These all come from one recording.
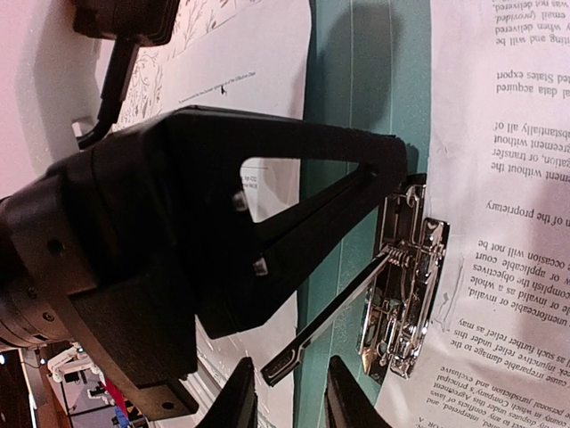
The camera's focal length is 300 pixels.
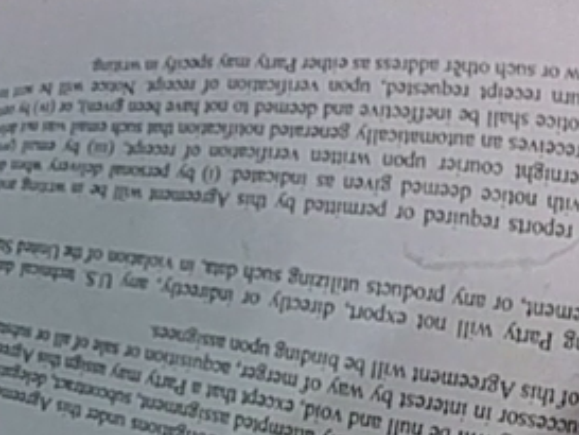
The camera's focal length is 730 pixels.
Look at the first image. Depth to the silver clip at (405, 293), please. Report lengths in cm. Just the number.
11.4
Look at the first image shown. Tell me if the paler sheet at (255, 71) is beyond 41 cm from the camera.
no
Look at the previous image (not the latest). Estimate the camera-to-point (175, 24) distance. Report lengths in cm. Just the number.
27.9
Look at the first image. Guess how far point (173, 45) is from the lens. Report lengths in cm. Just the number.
28.5
